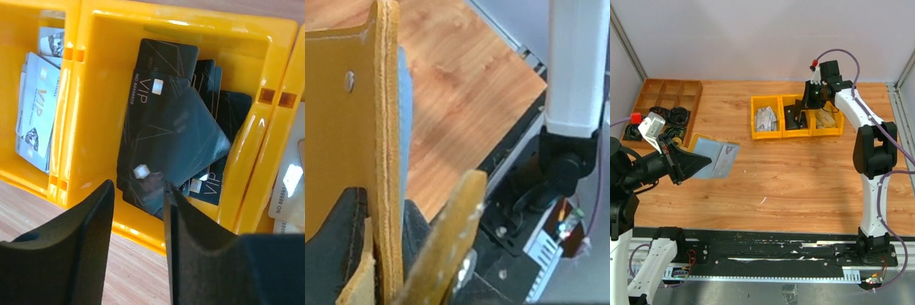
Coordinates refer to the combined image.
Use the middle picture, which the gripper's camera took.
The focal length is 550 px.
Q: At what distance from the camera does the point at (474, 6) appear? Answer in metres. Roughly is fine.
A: About 0.97 metres.
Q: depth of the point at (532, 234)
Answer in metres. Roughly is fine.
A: About 0.71 metres.
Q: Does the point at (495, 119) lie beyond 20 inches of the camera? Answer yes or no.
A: Yes.
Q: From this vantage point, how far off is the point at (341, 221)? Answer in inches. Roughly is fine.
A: About 5 inches.
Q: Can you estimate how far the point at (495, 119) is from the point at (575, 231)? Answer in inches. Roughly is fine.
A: About 7 inches.
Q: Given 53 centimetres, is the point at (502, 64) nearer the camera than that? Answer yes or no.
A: No.
